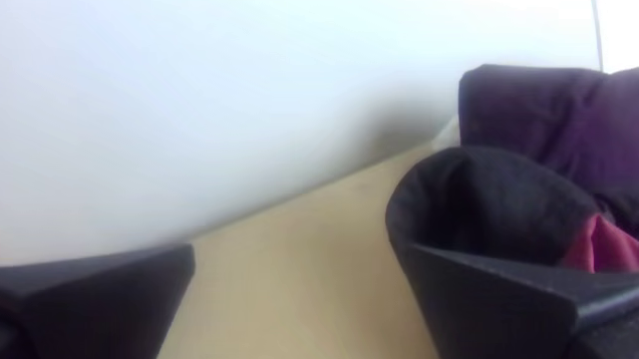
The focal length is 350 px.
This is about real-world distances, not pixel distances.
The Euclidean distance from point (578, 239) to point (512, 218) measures 0.054 meters.
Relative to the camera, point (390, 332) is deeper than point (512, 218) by 0.139 meters.
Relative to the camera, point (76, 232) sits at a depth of 0.844 meters.
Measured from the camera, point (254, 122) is 0.651 meters away.
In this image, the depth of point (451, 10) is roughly 0.523 meters.
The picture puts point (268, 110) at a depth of 0.638 meters.
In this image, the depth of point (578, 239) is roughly 0.164 meters.
